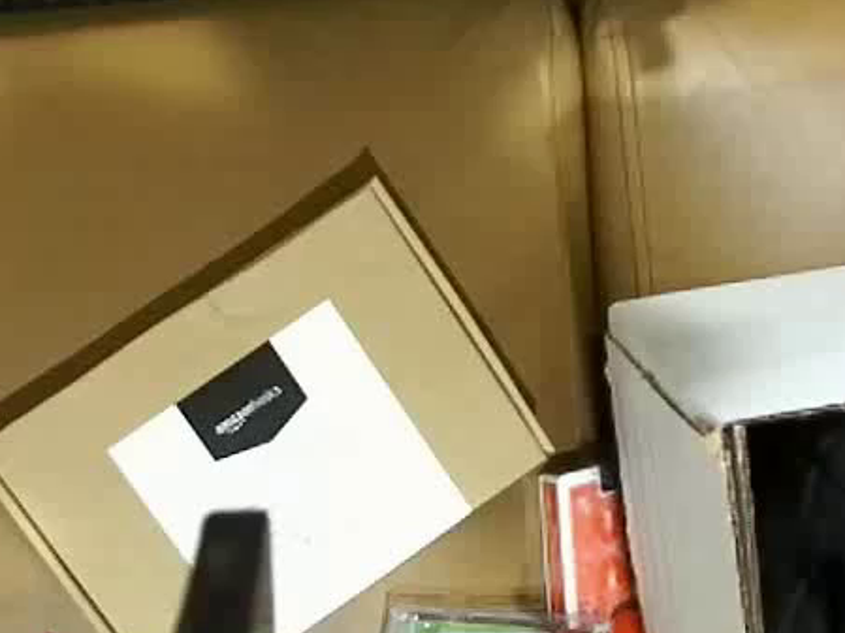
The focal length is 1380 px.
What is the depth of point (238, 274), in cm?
65.8
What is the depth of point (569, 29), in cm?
73.8
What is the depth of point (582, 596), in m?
0.726
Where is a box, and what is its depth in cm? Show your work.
Location: (302, 392)
Edge pixels: (60, 578), (466, 307)
Apparent span = sqrt((466 - 60)^2 + (578 - 307)^2) = 488 px
Real span: about 23.0 cm
Distance = focal length * real span / apparent span = 1380 * 23.0 / 488 = 65.0 cm
